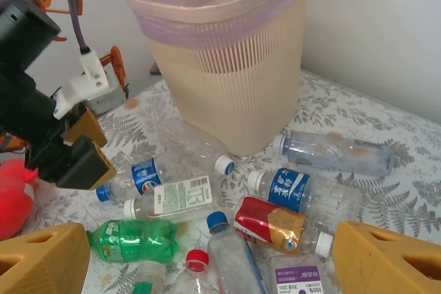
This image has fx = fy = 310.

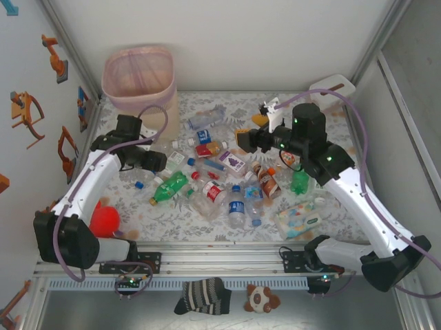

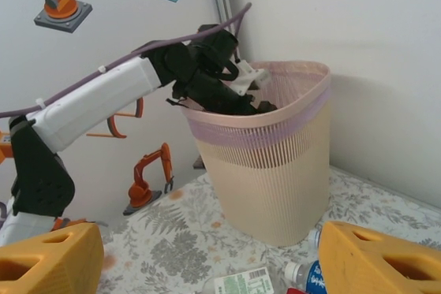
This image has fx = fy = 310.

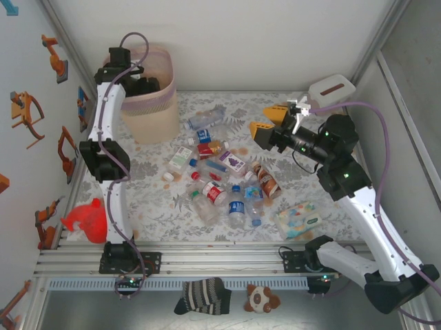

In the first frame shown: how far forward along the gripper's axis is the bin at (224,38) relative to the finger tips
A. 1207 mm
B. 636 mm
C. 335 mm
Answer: C
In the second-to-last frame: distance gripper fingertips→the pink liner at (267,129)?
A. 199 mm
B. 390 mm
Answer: B
